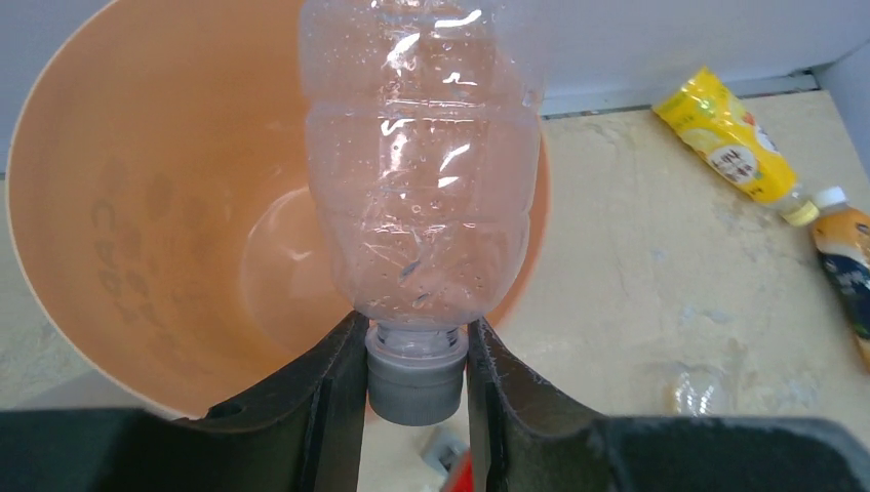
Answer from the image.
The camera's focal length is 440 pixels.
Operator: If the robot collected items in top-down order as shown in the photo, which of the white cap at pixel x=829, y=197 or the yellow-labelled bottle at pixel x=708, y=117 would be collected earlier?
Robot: The yellow-labelled bottle.
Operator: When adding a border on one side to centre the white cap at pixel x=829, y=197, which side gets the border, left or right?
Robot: Right.
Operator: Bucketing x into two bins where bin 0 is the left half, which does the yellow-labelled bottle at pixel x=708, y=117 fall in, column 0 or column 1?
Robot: Column 1.
